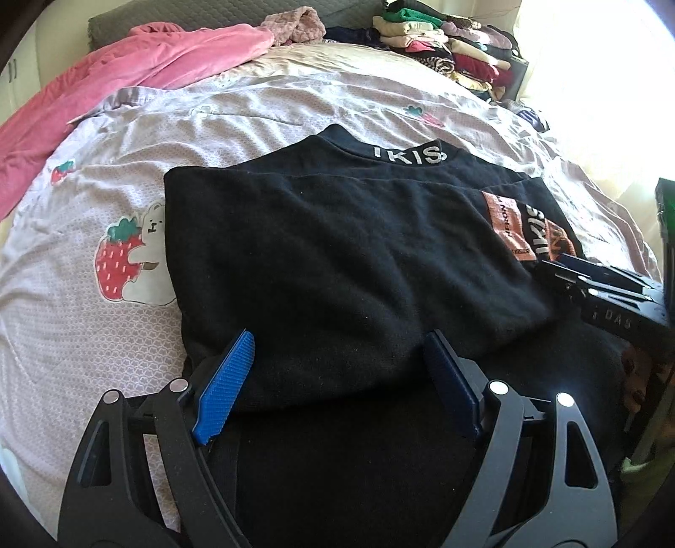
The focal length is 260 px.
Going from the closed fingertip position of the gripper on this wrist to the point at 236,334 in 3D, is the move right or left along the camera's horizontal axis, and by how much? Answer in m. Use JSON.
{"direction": "left", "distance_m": 0.041}

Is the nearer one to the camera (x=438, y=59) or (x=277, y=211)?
(x=277, y=211)

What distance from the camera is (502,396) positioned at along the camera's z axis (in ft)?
0.201

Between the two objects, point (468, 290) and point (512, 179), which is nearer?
point (468, 290)

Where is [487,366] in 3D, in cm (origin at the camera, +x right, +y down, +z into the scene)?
(8.2, 5.4, 11.7)

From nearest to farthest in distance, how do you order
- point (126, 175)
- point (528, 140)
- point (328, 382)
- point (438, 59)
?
point (328, 382) < point (126, 175) < point (528, 140) < point (438, 59)

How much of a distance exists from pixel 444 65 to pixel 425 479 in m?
1.714

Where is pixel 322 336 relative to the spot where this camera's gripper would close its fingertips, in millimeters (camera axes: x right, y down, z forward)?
(-6, -7, -27)

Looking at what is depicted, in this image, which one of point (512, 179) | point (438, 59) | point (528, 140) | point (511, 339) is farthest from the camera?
point (438, 59)

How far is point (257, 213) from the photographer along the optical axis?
0.135 m

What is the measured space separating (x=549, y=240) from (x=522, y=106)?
1628 millimetres

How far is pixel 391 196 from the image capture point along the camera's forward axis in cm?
16.8

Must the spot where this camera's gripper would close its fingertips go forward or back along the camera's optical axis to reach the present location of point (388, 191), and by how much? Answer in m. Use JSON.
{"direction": "forward", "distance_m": 0.041}

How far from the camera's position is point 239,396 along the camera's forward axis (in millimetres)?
92

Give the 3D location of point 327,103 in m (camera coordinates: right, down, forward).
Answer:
(-0.011, -0.202, 0.273)

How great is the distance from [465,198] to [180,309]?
0.203m

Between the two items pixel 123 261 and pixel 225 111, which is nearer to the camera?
pixel 123 261

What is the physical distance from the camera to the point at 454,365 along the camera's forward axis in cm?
8.4

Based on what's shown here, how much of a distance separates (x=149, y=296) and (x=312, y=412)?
0.360ft

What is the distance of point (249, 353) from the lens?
0.326 feet

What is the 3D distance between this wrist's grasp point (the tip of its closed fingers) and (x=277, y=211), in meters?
0.074

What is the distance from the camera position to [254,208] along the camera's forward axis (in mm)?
137

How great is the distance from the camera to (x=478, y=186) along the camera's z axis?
22.0 cm

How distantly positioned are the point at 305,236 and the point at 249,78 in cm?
44.0

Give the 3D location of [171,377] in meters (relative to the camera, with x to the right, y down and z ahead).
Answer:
(-0.080, 0.053, 0.099)

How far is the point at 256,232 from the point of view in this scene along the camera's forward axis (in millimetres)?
128

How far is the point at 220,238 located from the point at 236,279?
27 millimetres
